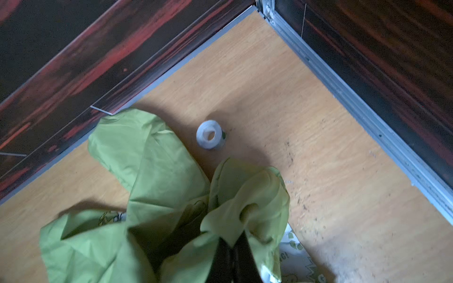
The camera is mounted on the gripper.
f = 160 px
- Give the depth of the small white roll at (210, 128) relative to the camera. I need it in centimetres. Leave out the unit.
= 31.0
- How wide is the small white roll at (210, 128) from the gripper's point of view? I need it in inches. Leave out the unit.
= 2.2
